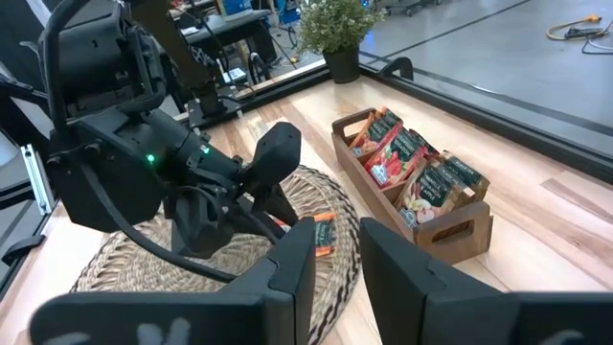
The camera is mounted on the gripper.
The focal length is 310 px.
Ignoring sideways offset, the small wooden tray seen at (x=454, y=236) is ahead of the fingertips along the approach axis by 146mm.
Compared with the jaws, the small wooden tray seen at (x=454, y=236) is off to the right.
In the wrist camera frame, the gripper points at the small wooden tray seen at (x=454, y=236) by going down.
